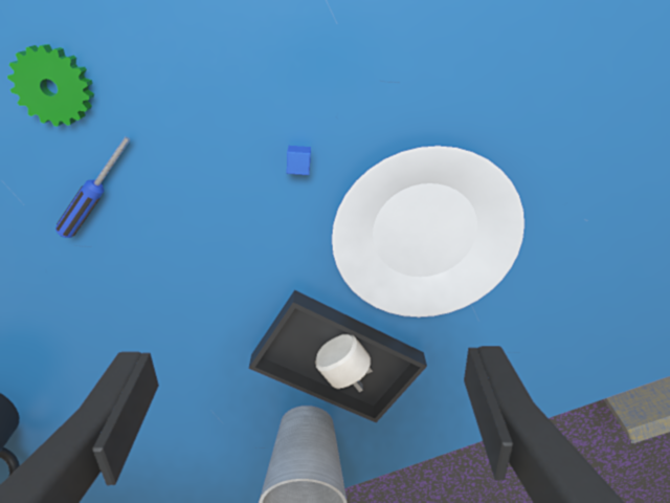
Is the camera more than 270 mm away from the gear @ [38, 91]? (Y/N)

Y

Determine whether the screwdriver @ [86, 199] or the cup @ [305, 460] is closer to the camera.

The screwdriver

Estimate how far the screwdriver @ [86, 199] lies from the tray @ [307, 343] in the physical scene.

234 mm

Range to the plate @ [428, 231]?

425 mm

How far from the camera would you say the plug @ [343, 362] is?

445 mm

